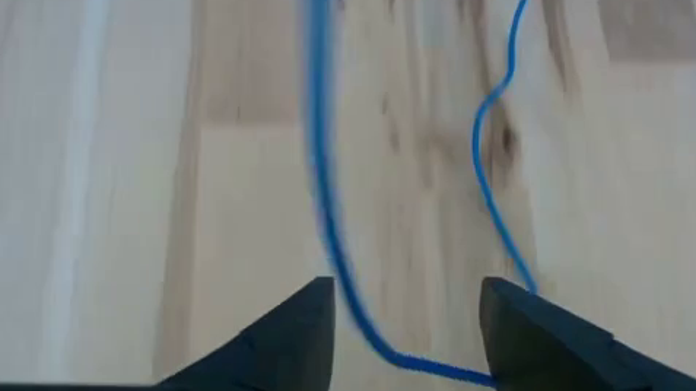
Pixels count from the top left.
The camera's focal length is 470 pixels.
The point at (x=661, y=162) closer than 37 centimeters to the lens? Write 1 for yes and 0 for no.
1

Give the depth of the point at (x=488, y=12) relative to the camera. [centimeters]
21.2 centimeters

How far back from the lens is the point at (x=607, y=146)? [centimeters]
19.2 centimeters

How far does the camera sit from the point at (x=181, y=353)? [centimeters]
16.5 centimeters

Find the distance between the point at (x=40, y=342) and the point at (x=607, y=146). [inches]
9.0 inches

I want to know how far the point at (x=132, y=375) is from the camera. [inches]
6.4 inches

